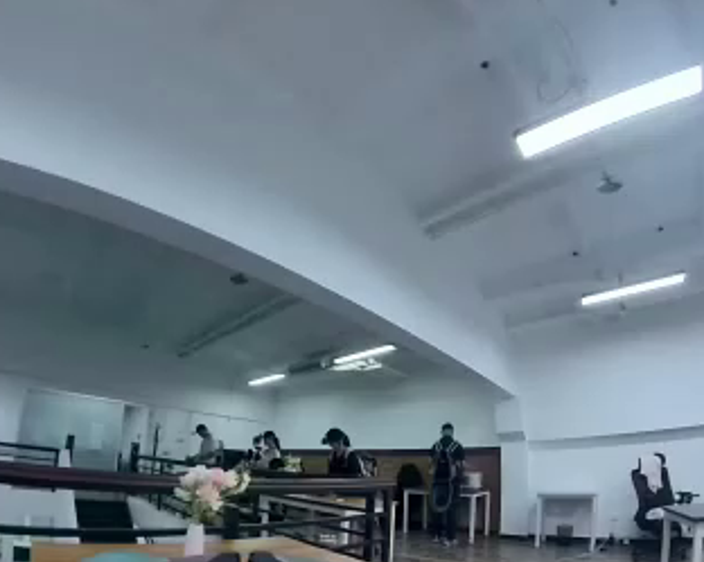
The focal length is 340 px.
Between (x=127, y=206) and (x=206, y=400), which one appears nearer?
(x=127, y=206)

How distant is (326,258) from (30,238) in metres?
3.251

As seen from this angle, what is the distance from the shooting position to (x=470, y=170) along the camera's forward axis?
10.672ft

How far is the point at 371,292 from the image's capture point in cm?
254.2

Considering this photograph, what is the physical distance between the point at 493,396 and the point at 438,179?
3.492m

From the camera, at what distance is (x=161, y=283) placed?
3966 millimetres

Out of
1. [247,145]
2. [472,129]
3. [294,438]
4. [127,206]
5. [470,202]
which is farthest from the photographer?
[294,438]

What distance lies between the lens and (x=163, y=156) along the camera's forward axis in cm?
154.0

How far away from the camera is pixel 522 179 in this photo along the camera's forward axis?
3.110m

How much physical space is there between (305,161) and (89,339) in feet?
14.813

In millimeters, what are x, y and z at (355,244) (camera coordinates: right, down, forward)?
(27, -264, 2623)

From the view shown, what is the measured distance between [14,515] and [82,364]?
8.367 ft

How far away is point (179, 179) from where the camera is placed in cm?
156.0

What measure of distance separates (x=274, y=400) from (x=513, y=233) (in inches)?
171.96

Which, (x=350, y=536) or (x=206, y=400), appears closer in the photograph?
(x=350, y=536)

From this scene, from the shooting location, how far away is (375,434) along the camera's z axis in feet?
19.118

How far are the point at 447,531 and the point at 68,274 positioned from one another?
6.180 meters

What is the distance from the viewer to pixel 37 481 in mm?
634

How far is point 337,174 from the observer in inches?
108.96

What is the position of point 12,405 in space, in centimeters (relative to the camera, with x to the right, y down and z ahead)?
(-494.4, 151.8, 317.4)

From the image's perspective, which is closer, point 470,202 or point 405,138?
point 405,138

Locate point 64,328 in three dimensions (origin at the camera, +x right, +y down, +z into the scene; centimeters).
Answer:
(-443.6, 47.5, 411.4)

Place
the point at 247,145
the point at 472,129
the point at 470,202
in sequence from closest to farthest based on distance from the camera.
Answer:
1. the point at 247,145
2. the point at 472,129
3. the point at 470,202
